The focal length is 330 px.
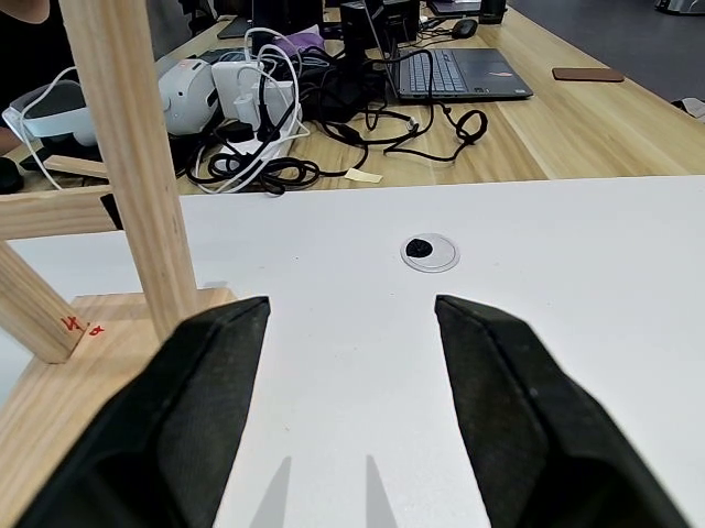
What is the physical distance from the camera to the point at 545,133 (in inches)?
20.48

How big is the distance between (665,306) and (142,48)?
15.22 inches

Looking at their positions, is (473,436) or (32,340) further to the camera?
(32,340)

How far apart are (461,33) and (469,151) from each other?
742 millimetres

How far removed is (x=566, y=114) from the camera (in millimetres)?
565

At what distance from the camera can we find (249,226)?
388mm

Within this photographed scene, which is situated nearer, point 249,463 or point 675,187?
point 249,463

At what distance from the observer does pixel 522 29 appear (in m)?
1.026

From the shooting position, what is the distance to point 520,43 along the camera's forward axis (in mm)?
901

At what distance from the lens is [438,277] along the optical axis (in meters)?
0.314

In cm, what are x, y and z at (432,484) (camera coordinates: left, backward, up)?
(-4.7, -19.8, -11.8)

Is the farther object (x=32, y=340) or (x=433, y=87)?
(x=433, y=87)

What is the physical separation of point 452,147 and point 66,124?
1.823 ft

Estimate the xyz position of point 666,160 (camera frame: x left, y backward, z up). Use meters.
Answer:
(-0.423, -0.445, 0.168)

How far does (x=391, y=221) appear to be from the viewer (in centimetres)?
37.8

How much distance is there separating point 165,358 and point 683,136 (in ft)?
2.350

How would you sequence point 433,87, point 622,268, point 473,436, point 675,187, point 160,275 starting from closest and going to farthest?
point 473,436, point 160,275, point 622,268, point 675,187, point 433,87

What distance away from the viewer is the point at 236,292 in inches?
12.50

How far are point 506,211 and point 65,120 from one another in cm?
59.8

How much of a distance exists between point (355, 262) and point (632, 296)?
24.3 centimetres

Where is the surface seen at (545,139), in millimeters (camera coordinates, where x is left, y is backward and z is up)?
(-293, -508, 221)

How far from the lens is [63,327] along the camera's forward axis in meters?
0.241

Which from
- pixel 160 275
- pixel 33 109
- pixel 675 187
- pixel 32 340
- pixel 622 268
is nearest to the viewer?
pixel 160 275
